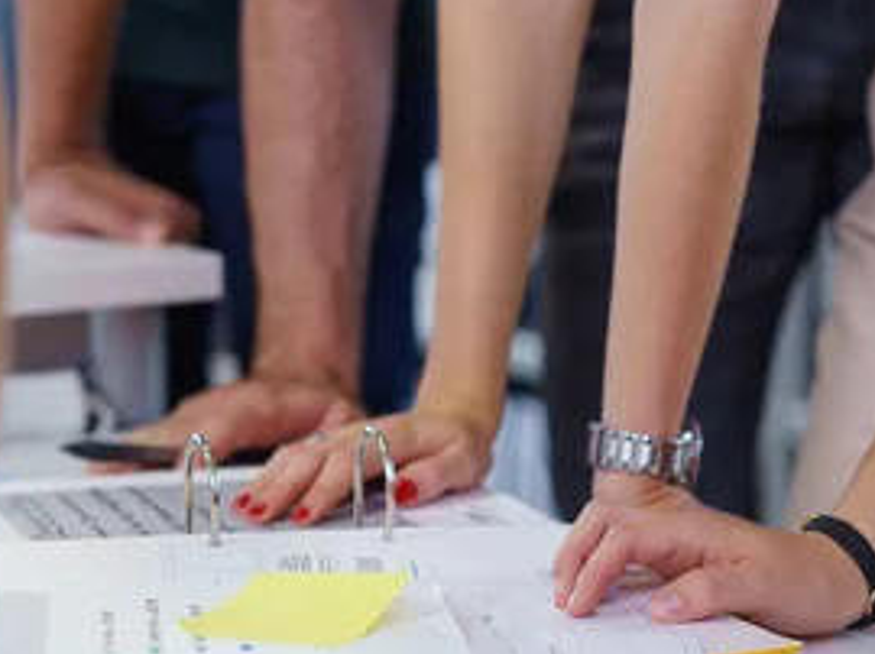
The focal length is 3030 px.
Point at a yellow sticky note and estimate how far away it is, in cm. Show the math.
Pixel: (303, 607)
Endpoints: (183, 626), (403, 587)
Span in pixels = √((403 - 183)² + (626 - 587)²) = 223 px
True span ≈ 9.0 cm
Distance from the camera = focal length × true span / span in pixels = 3030 × 9.0 / 223 = 122.3 cm
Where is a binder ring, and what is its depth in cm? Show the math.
Pixel: (361, 477)
Endpoints: (371, 425), (387, 542)
Span in pixels = √((387 - 371)² + (542 - 425)²) = 118 px
True span ≈ 5.4 cm
Distance from the camera = focal length × true span / span in pixels = 3030 × 5.4 / 118 = 138.7 cm
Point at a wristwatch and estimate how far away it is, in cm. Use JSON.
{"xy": [866, 568], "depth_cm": 130.0}
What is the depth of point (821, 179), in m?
1.73
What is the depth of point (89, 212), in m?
1.80
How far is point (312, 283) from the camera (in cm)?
177.2
